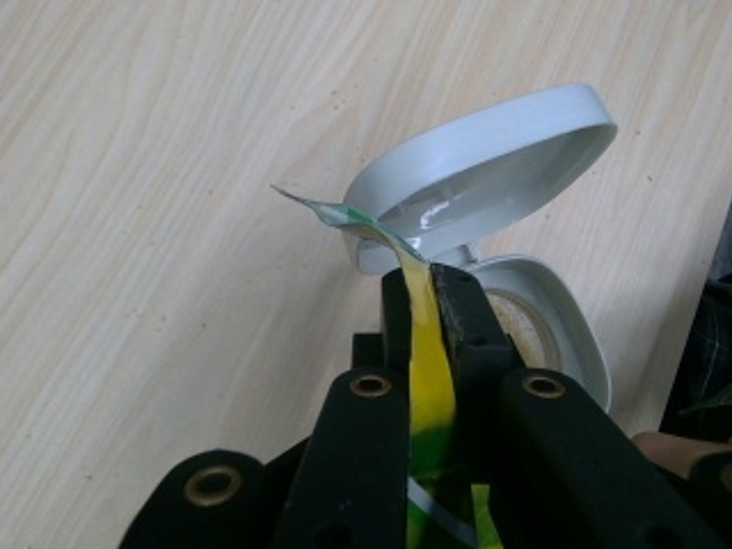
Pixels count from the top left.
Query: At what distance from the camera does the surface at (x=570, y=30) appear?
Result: 31.7 centimeters
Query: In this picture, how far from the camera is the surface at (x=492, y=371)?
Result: 8.0 centimeters
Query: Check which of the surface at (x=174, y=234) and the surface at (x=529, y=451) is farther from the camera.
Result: the surface at (x=174, y=234)
